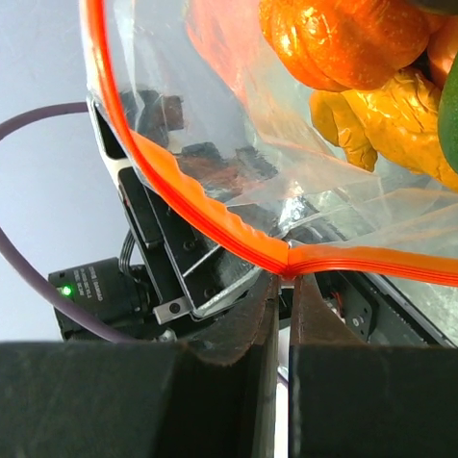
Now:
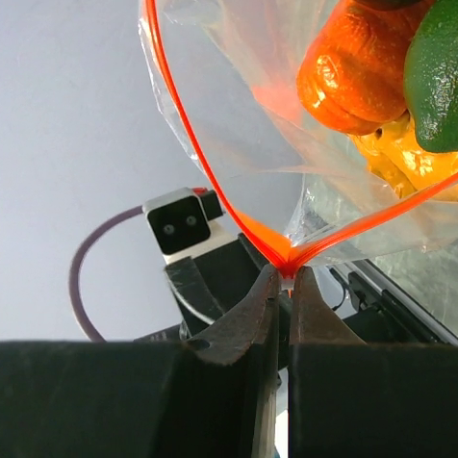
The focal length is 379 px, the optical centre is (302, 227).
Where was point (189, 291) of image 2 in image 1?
moved
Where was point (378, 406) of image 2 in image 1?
on the gripper
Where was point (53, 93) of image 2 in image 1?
out of view
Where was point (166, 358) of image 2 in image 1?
on the gripper
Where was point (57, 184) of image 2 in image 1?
out of view
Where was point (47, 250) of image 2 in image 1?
out of view
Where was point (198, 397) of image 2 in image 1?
on the gripper
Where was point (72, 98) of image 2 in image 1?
out of view
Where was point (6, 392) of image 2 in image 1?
on the gripper
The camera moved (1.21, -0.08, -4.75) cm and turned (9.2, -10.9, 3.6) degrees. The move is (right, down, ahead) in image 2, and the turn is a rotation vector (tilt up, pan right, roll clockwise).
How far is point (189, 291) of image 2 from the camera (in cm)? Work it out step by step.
In image 1: it moved, so can't triangulate
Depth ≈ 24.5 cm
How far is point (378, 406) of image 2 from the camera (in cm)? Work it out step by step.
In image 1: it moves with the camera, so can't triangulate
Depth ≈ 3.0 cm
